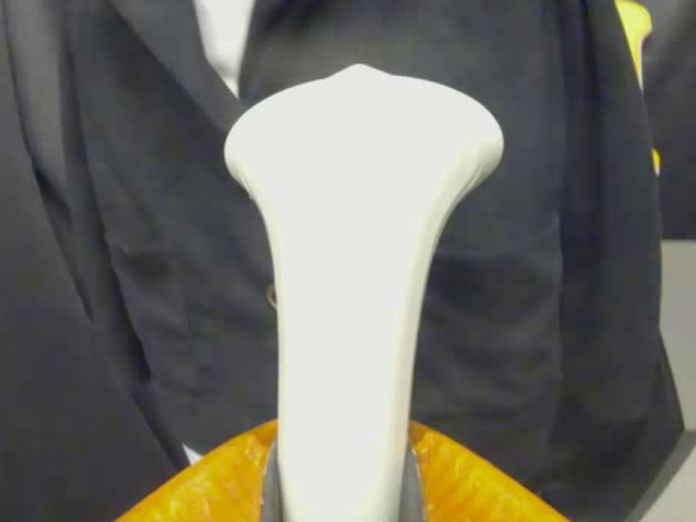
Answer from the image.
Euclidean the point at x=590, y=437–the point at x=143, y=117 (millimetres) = 429
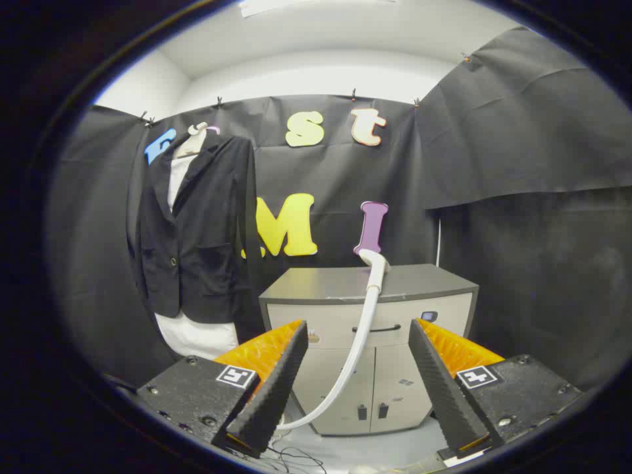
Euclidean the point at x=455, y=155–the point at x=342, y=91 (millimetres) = 810
